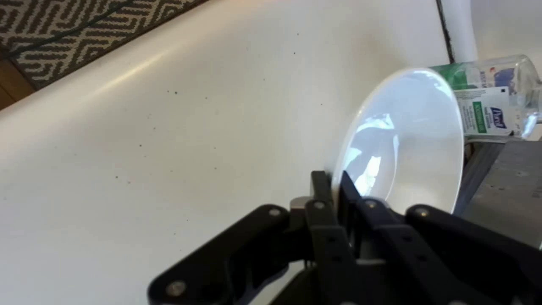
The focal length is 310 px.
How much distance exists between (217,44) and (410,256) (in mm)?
166

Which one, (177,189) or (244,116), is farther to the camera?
(244,116)

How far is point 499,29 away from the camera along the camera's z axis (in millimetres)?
425

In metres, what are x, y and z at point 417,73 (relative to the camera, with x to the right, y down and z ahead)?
(0.076, -0.043, 0.165)

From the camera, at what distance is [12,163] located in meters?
0.146

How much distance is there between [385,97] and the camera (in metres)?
0.182

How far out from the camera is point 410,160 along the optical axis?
0.704ft

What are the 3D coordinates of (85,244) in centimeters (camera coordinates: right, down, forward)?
(-10.1, 4.8, 16.7)

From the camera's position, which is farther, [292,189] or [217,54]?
[292,189]

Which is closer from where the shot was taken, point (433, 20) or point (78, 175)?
point (78, 175)

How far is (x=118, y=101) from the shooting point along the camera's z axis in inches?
6.66

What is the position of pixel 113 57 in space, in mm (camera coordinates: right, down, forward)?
(-87, -52, 169)

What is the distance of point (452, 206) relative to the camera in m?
0.213

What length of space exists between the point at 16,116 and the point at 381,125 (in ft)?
0.652

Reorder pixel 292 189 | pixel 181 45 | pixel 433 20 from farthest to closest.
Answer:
pixel 433 20
pixel 292 189
pixel 181 45

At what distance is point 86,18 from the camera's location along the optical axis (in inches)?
37.20

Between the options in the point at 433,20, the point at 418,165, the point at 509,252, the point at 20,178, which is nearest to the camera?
the point at 509,252

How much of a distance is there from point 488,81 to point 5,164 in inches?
12.93

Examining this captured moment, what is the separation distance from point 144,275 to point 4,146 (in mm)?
100

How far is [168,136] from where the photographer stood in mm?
187

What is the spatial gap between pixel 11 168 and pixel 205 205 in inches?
4.03

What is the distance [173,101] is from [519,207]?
0.313 meters

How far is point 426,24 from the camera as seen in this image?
33.7 cm
